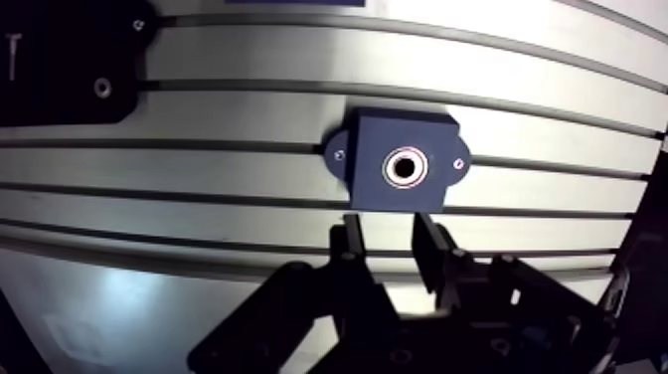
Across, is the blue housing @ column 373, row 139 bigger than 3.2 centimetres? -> Yes
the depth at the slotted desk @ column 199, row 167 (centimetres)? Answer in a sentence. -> The slotted desk @ column 199, row 167 lies at roughly 30.7 centimetres from the camera.
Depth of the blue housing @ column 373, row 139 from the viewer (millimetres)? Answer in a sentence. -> The range from the camera to the blue housing @ column 373, row 139 is 268 millimetres.
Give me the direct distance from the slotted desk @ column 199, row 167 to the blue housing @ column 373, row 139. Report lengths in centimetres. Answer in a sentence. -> Taking depth into account, the slotted desk @ column 199, row 167 and the blue housing @ column 373, row 139 are 14.4 centimetres apart.
